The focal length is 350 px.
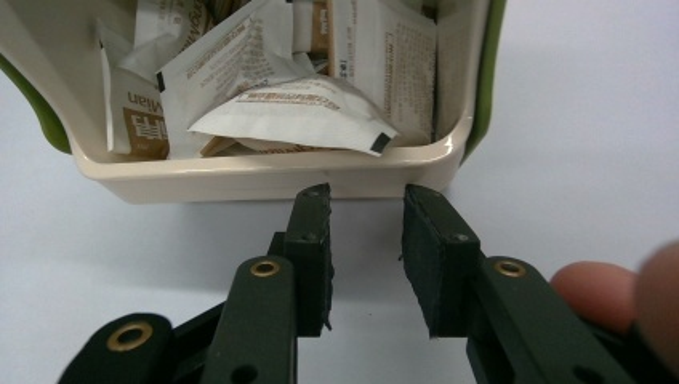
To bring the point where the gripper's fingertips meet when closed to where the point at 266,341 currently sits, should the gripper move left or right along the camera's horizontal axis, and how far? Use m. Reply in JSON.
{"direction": "left", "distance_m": 0.020}

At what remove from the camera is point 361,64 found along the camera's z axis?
0.116 m

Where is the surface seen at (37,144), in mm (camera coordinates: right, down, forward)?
(-203, -32, 232)

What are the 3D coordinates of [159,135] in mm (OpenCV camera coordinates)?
(-76, -24, 148)

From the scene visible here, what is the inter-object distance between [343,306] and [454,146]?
8.1cm

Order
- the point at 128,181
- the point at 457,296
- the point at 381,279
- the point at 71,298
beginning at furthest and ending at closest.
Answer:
1. the point at 71,298
2. the point at 381,279
3. the point at 128,181
4. the point at 457,296

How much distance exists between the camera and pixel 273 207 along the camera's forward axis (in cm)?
17.2

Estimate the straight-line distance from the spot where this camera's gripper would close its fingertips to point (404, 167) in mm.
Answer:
30

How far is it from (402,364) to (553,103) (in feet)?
0.488

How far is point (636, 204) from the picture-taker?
14.3cm

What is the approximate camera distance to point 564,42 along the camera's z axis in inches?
7.91

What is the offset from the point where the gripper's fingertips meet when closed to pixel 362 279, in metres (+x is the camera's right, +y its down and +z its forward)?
(0.001, 0.030, 0.033)

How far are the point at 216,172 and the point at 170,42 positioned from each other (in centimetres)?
8.8

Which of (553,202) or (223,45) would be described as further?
(553,202)

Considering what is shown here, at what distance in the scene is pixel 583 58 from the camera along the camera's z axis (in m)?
0.192

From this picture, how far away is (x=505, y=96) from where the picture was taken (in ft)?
0.610

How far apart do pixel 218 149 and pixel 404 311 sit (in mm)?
92

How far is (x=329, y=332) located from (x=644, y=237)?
0.129 meters

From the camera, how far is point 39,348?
0.154 meters

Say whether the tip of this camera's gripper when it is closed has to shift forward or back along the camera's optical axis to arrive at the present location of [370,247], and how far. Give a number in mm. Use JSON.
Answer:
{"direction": "forward", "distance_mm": 40}

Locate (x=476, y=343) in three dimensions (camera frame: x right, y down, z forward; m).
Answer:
(0.029, 0.032, 0.072)

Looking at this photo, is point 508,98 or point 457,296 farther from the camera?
point 508,98

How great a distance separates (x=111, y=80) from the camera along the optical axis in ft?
0.428

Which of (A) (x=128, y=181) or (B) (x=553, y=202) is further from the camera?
(B) (x=553, y=202)

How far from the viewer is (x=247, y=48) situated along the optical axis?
118 mm

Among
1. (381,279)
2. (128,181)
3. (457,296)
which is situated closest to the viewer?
(457,296)

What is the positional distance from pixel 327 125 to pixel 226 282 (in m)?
0.098
